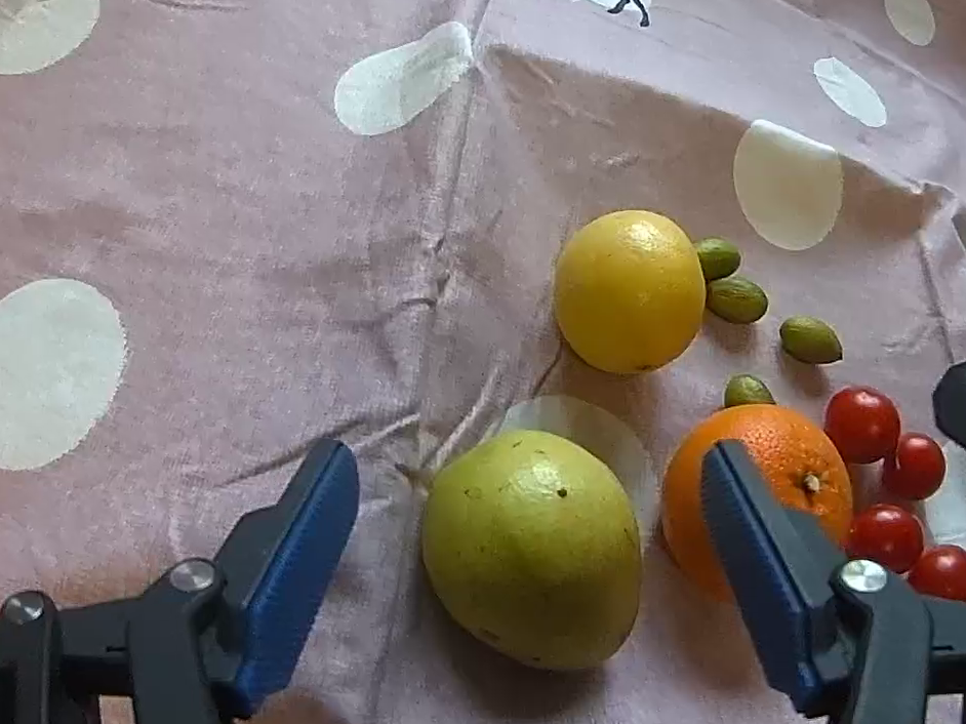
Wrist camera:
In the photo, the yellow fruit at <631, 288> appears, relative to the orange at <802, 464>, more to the left.
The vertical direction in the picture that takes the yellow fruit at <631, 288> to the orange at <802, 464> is down.
